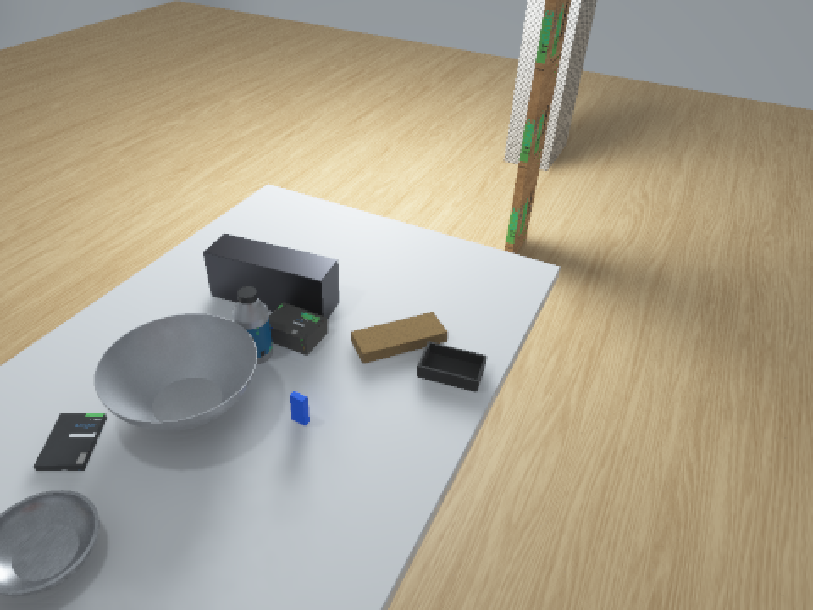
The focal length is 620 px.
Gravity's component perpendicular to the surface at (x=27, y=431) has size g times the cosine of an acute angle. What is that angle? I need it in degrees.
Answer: About 0°
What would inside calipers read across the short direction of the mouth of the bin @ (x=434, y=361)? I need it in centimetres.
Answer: About 5.8 centimeters
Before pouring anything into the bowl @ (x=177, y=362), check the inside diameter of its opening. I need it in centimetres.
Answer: About 22.6 centimeters
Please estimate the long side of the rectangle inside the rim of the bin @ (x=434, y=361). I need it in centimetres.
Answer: About 9.5 centimeters
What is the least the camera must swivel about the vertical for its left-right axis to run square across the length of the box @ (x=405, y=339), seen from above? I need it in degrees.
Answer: About 65°
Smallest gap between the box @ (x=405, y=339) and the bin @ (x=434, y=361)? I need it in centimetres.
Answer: About 1.0 centimeters
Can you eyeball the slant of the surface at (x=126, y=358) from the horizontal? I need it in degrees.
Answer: About 59°
